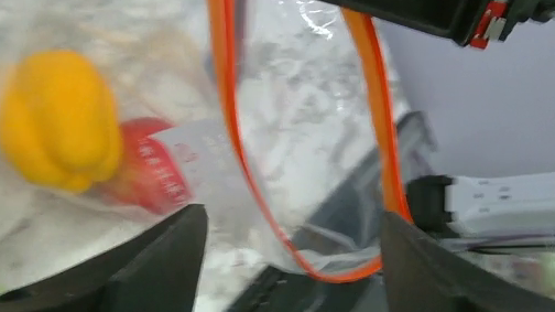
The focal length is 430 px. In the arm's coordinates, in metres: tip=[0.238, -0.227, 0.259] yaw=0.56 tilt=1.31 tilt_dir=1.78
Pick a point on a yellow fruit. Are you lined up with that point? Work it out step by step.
Yellow fruit: at (56, 120)
Spot straight below the gripper: (21, 251)
Offset right in the picture ≈ -0.016 m (measured parallel to the ground, though from here the point appears right of the landing spot)
Offset up in the picture ≈ 0.074 m
Picture right, in the arm's axes = (cos(yaw), sin(yaw)) = (cos(0.56), sin(0.56)) = (0.847, 0.531)
Picture up, in the arm's axes = (-sin(yaw), cos(yaw)) = (-0.531, 0.847)
Move = offset right · picture right + offset up · picture up = -0.016 · (0.847, 0.531) + 0.074 · (-0.531, 0.847) = (-0.053, 0.054) m
Goal = tip + move = (0.238, -0.227) + (-0.053, 0.054) = (0.185, -0.173) m
Length of the move = √((-0.053)² + 0.054²) = 0.076 m
Lined up (within 0.02 m)? 0.076 ≥ 0.02, so no
